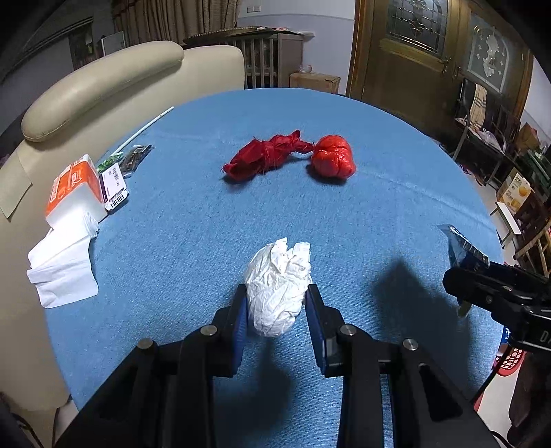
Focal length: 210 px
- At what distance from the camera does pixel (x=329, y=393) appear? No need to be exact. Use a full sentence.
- Relative to the camera, pixel (x=329, y=393) sits at a depth of 0.13 m.
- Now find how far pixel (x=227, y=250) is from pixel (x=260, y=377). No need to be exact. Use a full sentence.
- The 3D distance between pixel (x=260, y=377) and pixel (x=227, y=250) comes to 0.12 m.
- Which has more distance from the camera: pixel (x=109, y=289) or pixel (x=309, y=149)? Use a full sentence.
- Checking pixel (x=309, y=149) against pixel (x=109, y=289), the farther from the camera turns out to be pixel (x=309, y=149).
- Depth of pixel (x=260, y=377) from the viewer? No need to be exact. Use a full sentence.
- Pixel (x=260, y=377) appears at a camera distance of 0.14 m.
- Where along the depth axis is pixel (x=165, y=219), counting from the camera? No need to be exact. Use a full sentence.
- The depth of pixel (x=165, y=219) is 0.24 m.
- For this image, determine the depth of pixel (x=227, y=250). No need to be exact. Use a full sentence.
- From the viewpoint of this photo, pixel (x=227, y=250) is 0.21 m away.
